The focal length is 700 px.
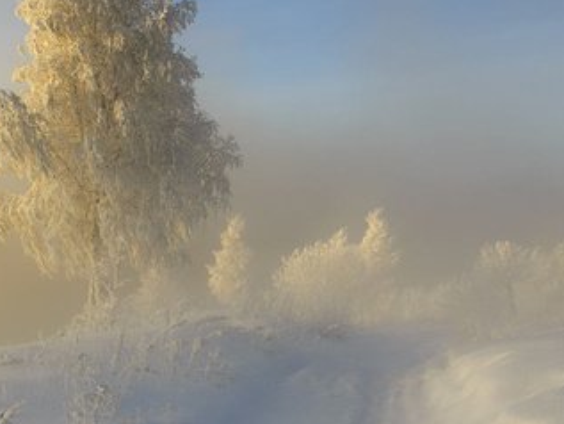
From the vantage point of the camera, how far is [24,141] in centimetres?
1527

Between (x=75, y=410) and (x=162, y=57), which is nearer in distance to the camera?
(x=75, y=410)

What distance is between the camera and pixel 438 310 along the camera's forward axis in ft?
108

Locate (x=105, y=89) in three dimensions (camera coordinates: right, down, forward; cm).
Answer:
(-429, -298, 1659)

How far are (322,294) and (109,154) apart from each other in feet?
49.0

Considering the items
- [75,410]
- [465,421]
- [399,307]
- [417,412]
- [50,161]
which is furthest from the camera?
[399,307]

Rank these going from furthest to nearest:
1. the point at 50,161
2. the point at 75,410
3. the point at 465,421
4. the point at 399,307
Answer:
the point at 399,307 → the point at 50,161 → the point at 465,421 → the point at 75,410

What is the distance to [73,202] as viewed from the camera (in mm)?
17007

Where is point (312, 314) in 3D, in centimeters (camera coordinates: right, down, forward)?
(75, 308, 2198)

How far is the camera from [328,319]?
71.6 ft

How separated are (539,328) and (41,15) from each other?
16158mm

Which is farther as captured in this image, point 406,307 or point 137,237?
point 406,307

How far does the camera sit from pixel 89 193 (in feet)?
56.8

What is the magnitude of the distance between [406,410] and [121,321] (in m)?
6.64

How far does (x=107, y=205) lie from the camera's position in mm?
16869

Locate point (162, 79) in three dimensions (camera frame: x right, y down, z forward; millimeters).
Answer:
(-2919, -3208, 16756)

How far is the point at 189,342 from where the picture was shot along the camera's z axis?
13.6m

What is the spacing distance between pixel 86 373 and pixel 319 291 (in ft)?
69.5

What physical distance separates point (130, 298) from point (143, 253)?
4650mm

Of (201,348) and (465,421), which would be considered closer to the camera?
(465,421)

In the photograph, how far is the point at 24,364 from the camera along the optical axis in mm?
10860

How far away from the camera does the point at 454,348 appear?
1747cm

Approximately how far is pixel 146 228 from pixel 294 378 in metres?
5.67
